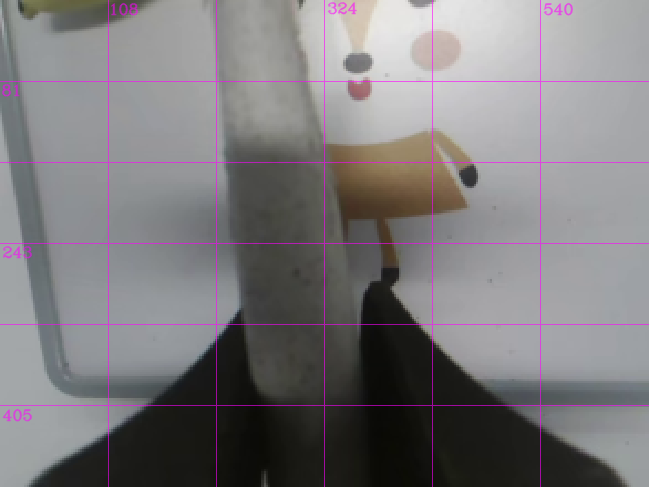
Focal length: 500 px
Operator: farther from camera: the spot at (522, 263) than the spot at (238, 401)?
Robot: Yep
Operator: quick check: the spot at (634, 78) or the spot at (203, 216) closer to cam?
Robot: The spot at (634, 78) sits closer.
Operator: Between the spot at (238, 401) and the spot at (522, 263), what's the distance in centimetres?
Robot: I get 10 cm.
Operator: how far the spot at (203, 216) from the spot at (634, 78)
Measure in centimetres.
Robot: Straight line: 13 cm.
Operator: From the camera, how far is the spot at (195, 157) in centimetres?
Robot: Roughly 15 cm.
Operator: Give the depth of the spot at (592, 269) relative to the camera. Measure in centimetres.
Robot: 15 cm, roughly.
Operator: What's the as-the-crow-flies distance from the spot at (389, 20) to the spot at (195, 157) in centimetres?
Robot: Roughly 7 cm.
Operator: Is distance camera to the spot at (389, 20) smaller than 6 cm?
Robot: Nope
